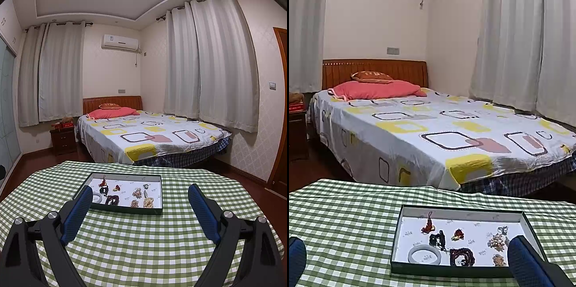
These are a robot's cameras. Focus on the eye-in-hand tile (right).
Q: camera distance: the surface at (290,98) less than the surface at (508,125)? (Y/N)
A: N.
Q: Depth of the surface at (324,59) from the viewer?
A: Roughly 2.33 m.
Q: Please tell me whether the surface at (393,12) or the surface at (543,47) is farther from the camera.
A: The surface at (393,12).
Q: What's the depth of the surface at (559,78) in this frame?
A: Roughly 1.70 m.
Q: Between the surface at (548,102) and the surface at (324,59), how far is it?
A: Roughly 2.21 m.
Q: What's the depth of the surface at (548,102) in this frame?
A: Roughly 1.82 m.
